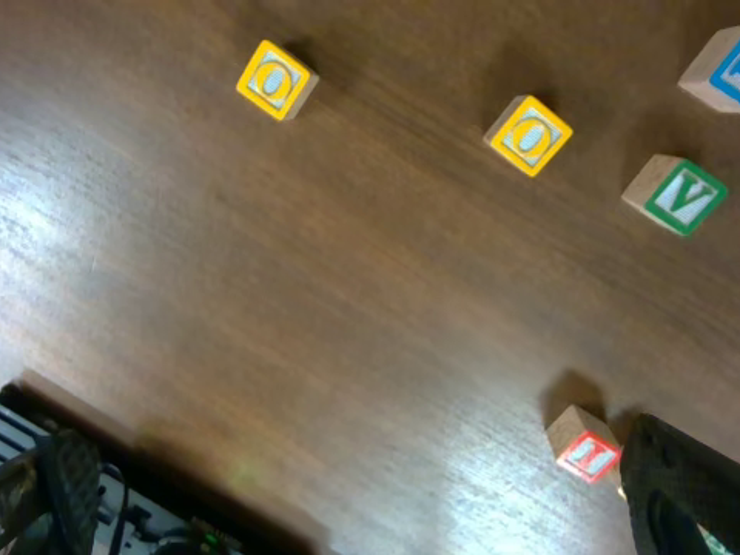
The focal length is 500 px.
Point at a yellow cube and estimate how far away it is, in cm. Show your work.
Pixel: (276, 84)
Endpoints: (249, 64), (304, 100)
Apparent size = √((304 - 249)² + (100 - 64)²) = 66 px
Actual size ≈ 3.4 cm
Depth = focal length · actual size / apparent size = 500 · 3.4 / 66 = 25.8 cm
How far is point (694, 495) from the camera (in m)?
0.070
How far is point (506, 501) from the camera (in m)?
0.368
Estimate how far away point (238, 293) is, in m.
0.342
